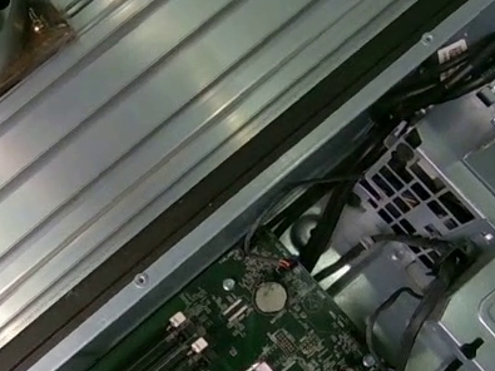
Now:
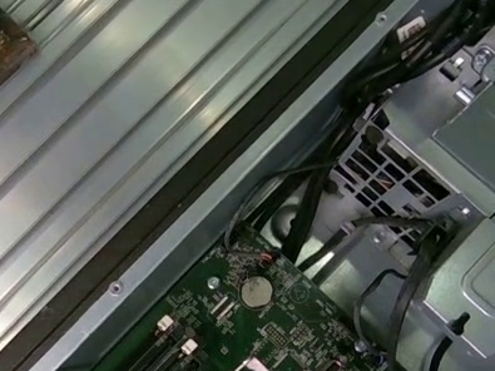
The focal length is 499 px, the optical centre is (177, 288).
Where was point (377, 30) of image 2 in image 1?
[423, 50]
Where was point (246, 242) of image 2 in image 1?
[265, 247]
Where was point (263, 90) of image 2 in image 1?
[304, 99]
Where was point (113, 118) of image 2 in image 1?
[144, 112]
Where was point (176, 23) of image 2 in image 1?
[214, 23]
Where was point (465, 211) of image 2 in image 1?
[488, 236]
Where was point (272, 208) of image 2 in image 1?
[293, 216]
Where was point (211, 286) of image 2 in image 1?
[226, 287]
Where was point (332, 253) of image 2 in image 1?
[349, 266]
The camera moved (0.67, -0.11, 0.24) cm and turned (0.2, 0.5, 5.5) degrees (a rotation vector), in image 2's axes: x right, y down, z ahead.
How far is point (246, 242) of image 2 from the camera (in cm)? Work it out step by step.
Match in image 1: (265, 247)
Lens distortion: small
Corrected for the turn = (265, 247) rotated by (-0.2, -0.5, -5.5) degrees = (256, 241)
Parallax in x = 256 - 246 = 10 px
Pixels from centre = 256 - 177 = 79 px
Depth = (focal length × move right - pixels from centre × move ahead) / parallax = (499 × 0.67 - 79 × 0.24) / 10 = (334.33 - 18.96) / 10 = 315.37 / 10 = 31.5 cm
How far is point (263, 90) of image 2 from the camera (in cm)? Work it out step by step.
Match in image 1: (304, 99)
Lens distortion: small
Corrected for the turn = (304, 99) rotated by (-0.2, -0.5, -5.5) degrees = (281, 90)
Parallax in x = 281 - 263 = 18 px
Pixels from centre = 281 - 177 = 104 px
Depth = (focal length × move right - pixels from centre × move ahead) / parallax = (499 × 0.67 - 104 × 0.24) / 18 = (334.33 - 24.96) / 18 = 309.37 / 18 = 17.2 cm
